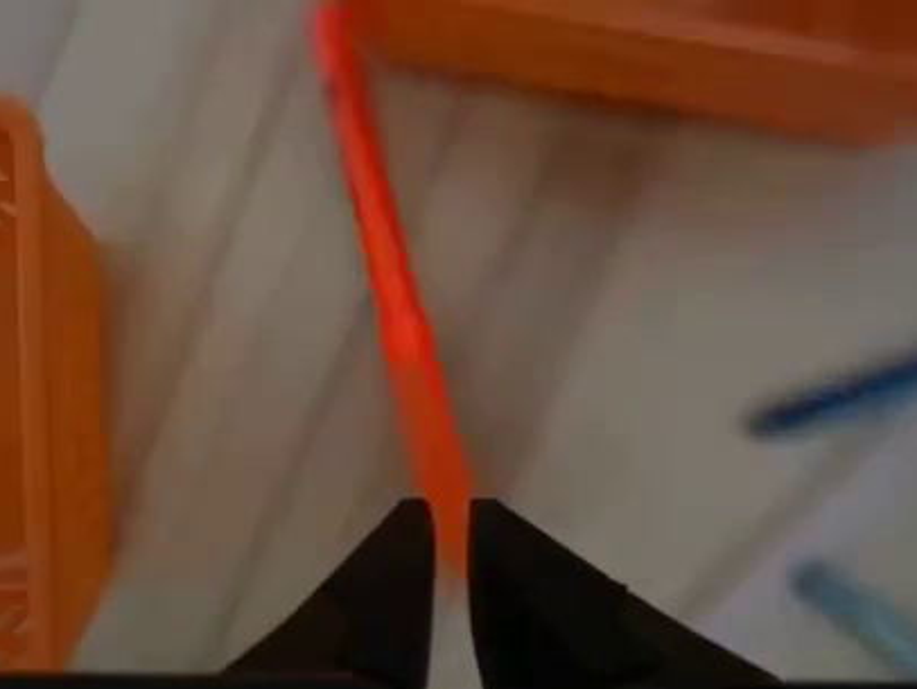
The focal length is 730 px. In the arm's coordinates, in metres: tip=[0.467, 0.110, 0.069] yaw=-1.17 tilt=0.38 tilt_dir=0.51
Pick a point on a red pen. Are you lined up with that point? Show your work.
Red pen: pixel (387, 269)
Where the gripper would land: (448, 498)
Error right in the picture ≈ -0.014 m
Error up in the picture ≈ 0.054 m
Picture right, in the arm's axes = (cos(yaw), sin(yaw)) = (cos(-1.17), sin(-1.17)) = (0.390, -0.921)
Picture up, in the arm's axes = (-sin(yaw), cos(yaw)) = (0.921, 0.390)
Move = error right × picture right + error up × picture up = -0.014 × (0.390, -0.921) + 0.054 × (0.921, 0.390) = (0.044, 0.034) m
Goal = tip + move = (0.467, 0.110) + (0.044, 0.034) = (0.511, 0.144) m
Distance to move = √(0.044² + 0.034²) = 0.056 m
Lined up (within 0.02 m)? 0.056 ≥ 0.02, so no
